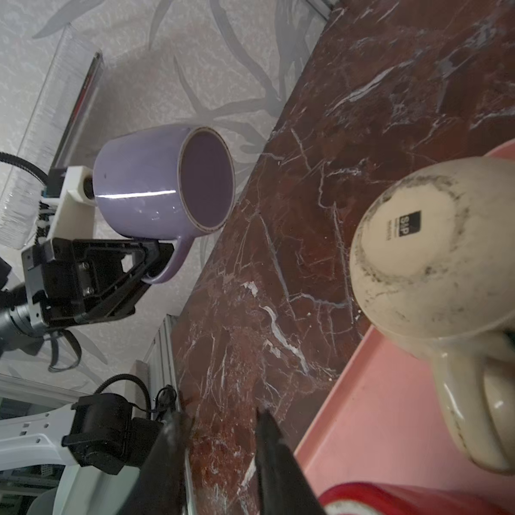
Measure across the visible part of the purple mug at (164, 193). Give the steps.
Physical span ≈ 10.8 cm
Opposite edges: (112, 227), (229, 152)
Apparent span = sqrt((229 - 112)^2 + (227 - 152)^2) = 139 px
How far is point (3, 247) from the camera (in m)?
0.613
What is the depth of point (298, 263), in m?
0.355
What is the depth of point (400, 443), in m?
0.190
